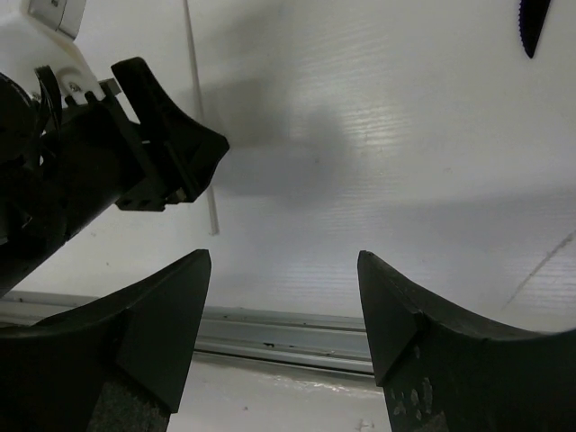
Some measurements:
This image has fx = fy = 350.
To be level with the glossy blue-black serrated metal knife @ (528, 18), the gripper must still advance 5.7 inches.
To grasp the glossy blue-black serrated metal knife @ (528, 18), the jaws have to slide right.
